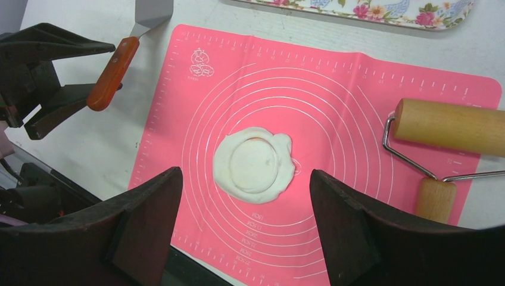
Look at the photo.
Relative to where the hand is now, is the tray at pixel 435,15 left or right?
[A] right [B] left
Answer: A
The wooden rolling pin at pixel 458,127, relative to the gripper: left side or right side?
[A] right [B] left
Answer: A
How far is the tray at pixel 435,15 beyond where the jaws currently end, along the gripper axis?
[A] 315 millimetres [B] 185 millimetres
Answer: B
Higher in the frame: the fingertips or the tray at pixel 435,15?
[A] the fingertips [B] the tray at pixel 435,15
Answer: B
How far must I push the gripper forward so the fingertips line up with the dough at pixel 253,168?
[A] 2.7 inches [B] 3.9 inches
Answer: B
